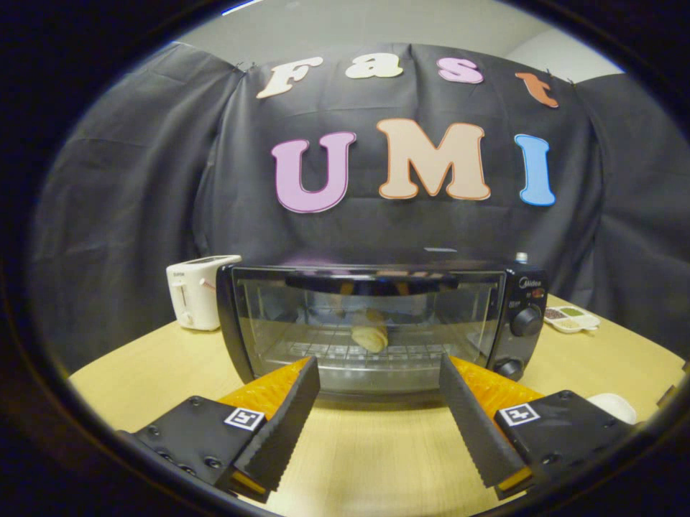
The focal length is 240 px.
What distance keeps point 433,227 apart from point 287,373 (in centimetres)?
64.9

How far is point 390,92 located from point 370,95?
74mm

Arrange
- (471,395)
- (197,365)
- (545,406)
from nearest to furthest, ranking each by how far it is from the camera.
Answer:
(545,406)
(471,395)
(197,365)

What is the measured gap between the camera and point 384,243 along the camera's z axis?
2.311ft

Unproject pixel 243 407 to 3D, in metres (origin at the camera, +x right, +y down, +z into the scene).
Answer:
(-0.050, 0.075, 0.078)

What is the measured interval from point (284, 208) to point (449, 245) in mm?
552

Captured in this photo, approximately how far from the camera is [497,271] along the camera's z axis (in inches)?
7.38

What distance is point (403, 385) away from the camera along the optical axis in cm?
21.6

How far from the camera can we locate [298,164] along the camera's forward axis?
0.732 meters

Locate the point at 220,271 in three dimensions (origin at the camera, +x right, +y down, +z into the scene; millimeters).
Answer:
(-127, 13, 214)

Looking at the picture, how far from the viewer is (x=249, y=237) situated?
31.56 inches

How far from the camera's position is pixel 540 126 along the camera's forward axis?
51.0 centimetres

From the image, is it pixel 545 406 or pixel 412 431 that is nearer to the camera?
pixel 545 406

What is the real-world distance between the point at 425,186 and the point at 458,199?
114 mm

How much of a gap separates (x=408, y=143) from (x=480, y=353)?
0.694 metres

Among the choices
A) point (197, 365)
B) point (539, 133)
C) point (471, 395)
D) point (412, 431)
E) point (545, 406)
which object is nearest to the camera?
point (545, 406)

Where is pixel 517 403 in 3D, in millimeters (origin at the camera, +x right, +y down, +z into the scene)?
(73, 75, 62)

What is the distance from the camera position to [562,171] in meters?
0.524

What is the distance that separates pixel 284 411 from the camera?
0.079 metres

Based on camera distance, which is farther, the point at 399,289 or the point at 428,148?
the point at 428,148

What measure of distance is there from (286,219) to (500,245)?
0.710 meters

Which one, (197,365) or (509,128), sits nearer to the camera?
(197,365)

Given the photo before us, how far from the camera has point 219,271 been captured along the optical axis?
21.4 centimetres
